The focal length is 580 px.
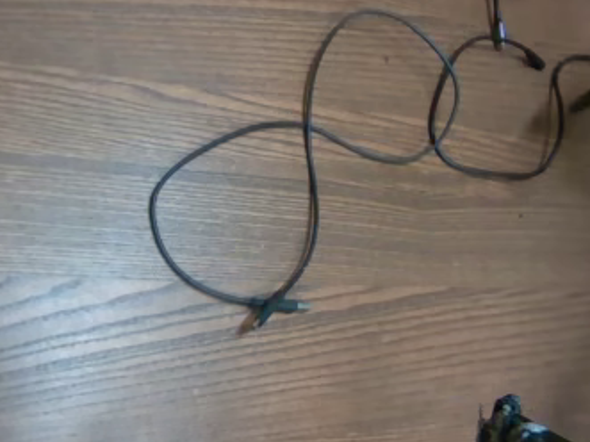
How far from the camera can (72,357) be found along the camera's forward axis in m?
0.382

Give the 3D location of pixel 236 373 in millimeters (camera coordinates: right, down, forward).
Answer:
(-45, 116, 436)

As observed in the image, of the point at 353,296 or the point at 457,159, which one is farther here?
the point at 457,159

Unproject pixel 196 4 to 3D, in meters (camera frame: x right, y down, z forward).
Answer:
(-0.086, -0.189, 0.501)

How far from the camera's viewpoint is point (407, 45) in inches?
23.74

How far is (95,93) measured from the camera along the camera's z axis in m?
0.438

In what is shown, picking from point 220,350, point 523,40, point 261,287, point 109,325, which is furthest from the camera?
point 523,40

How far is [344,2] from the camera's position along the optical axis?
579mm

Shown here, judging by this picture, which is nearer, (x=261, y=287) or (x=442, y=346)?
(x=261, y=287)

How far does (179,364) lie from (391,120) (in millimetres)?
306

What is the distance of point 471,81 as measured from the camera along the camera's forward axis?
63.1cm

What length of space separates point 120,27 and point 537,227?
0.446 metres

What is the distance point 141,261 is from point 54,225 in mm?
69

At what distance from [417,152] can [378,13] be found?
0.147 meters

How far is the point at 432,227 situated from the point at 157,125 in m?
0.269

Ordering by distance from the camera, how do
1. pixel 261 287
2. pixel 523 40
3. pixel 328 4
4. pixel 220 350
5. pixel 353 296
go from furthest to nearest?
pixel 523 40 → pixel 328 4 → pixel 353 296 → pixel 261 287 → pixel 220 350

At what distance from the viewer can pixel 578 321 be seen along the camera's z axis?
61.5 centimetres

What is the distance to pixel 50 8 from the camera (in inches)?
17.23

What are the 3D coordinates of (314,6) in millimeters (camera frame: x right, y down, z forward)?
(17, -204, 561)

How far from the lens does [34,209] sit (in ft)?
1.294

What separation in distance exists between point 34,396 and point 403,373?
29.9 centimetres

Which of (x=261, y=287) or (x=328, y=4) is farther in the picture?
(x=328, y=4)

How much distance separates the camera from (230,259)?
45.7 centimetres
